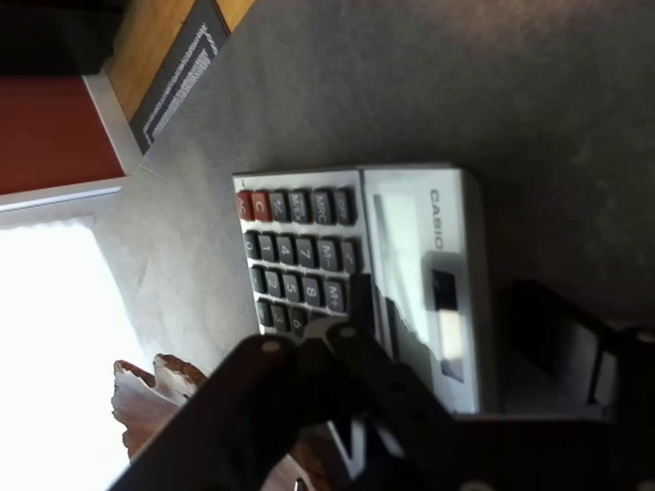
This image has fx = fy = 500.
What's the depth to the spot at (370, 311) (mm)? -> The estimated depth of the spot at (370, 311) from the camera is 145 millimeters.
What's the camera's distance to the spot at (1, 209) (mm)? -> Looking through the camera, the spot at (1, 209) is about 1957 millimeters away.
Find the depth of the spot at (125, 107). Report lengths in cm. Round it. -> In camera coordinates, the spot at (125, 107) has a depth of 215 centimeters.
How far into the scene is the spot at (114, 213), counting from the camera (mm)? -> The spot at (114, 213) sits 387 millimeters from the camera.
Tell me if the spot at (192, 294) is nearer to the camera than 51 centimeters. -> Yes
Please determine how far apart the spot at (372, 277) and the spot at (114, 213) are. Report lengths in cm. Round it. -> The estimated distance from the spot at (114, 213) to the spot at (372, 277) is 27 centimeters.
